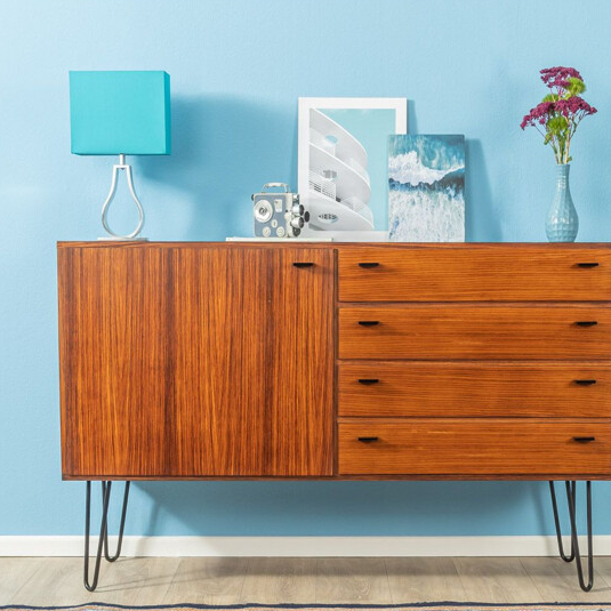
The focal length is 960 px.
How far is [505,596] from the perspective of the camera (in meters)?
2.82

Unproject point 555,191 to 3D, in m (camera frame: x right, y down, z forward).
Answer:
(0.83, -0.38, 3.15)

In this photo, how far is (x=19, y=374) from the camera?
10.7ft

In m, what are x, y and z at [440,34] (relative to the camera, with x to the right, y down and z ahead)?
(0.45, -0.90, 3.19)

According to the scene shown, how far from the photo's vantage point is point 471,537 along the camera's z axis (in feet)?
10.6

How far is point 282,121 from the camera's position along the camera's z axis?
3.22 metres

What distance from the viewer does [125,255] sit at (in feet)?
9.24

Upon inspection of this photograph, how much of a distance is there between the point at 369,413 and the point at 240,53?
129 cm

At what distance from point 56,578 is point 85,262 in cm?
103

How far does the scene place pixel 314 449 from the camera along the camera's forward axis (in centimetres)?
282

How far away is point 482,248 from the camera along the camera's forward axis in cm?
276

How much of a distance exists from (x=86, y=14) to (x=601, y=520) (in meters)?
2.42

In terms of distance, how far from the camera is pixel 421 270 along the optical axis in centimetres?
278

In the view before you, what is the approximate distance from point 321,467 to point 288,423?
0.54 feet

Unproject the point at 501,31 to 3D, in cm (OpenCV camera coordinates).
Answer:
(65, -91, 318)

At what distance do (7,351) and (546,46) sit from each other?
207cm

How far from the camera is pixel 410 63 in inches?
126

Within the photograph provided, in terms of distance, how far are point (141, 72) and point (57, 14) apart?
18.8 inches
